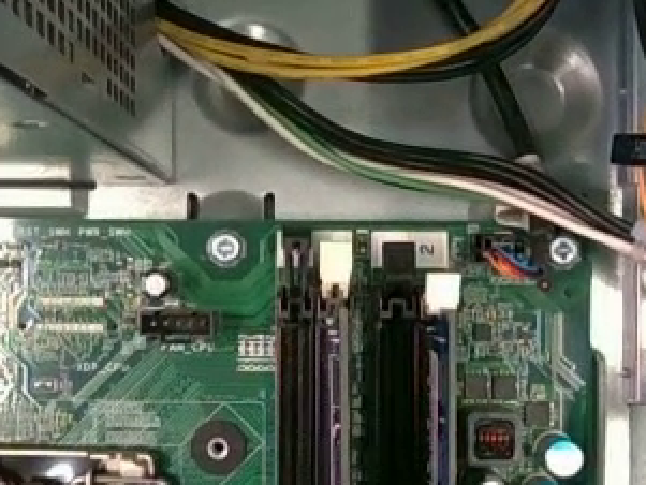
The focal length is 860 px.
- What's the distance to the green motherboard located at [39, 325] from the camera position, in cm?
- About 18.3 cm.
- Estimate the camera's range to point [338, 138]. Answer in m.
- About 0.181 m.
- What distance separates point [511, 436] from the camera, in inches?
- About 6.9 in.
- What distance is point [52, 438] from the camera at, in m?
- About 0.182 m.
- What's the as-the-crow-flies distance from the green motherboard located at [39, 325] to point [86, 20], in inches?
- About 3.2 in.
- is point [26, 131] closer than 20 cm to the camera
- Yes.
